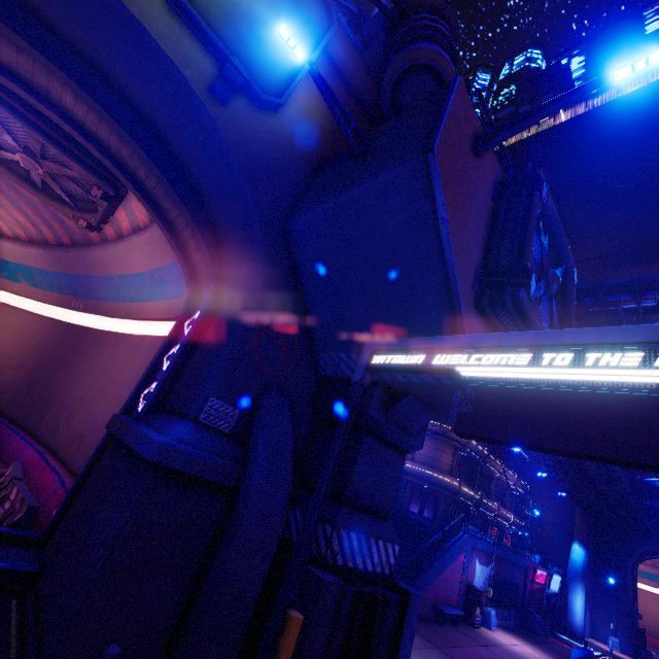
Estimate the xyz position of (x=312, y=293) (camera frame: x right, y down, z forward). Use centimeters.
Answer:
(-52, -108, 999)

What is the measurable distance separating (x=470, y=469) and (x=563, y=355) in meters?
37.0

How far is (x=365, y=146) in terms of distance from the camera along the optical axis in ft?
29.5

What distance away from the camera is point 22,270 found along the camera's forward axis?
24.0 metres

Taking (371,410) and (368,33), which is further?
(368,33)

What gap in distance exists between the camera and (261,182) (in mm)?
9641

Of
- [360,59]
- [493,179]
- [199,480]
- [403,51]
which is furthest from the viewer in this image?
[360,59]

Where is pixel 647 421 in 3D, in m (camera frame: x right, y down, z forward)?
(3.34, 0.97, 3.46)

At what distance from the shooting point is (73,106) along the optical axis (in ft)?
32.8

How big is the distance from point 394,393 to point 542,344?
201 inches

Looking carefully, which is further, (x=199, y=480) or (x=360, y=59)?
(x=360, y=59)

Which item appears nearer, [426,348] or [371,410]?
[426,348]

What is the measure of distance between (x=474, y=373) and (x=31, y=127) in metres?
14.9

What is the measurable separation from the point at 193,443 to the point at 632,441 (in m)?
7.59

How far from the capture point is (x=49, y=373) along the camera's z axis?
1939 centimetres

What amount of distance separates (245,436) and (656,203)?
83.7 meters

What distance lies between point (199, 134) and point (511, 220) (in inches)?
341

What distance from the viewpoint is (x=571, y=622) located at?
1271 inches

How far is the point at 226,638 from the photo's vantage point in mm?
6336

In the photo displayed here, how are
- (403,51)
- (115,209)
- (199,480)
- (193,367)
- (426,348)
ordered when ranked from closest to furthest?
1. (426,348)
2. (199,480)
3. (193,367)
4. (403,51)
5. (115,209)

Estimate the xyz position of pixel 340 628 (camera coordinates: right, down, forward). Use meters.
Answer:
(0.23, 6.27, 6.91)

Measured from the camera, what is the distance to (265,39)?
30.5 ft

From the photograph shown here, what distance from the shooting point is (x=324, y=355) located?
10.3m
